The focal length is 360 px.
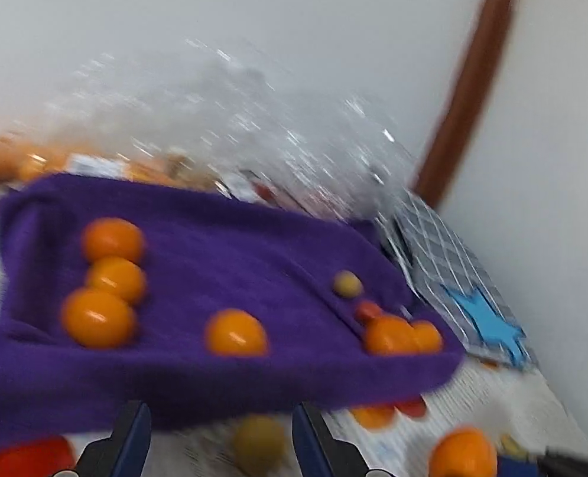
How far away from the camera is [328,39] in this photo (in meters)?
0.513

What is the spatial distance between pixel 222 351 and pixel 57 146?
0.289 m

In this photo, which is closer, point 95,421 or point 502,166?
point 95,421

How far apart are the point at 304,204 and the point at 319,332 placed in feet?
0.691

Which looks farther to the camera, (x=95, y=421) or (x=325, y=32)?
(x=325, y=32)

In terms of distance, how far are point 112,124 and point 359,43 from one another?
415 millimetres

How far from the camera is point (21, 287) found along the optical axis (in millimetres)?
136

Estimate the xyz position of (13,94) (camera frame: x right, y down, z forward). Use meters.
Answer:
(-0.302, -0.190, 0.306)

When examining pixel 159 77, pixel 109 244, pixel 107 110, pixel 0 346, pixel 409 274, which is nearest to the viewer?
pixel 0 346

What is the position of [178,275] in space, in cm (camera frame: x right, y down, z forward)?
(-8.3, 2.6, 25.3)

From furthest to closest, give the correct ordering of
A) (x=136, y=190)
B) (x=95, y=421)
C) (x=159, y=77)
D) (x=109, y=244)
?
(x=159, y=77) > (x=136, y=190) > (x=109, y=244) > (x=95, y=421)

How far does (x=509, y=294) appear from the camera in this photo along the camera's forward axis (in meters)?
0.619

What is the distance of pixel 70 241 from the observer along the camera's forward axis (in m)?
0.230

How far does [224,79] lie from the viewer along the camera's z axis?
436 mm

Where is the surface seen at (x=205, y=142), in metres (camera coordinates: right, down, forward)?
(-0.099, -0.116, 0.412)

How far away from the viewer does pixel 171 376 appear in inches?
5.41

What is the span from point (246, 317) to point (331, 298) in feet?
0.434

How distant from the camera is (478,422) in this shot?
26.1cm

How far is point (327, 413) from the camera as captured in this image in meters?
0.200

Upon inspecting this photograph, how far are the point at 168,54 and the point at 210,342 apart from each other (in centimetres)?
34.0

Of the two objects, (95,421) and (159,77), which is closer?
(95,421)

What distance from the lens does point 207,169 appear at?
38.8 centimetres

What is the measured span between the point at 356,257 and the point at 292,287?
11.9 cm
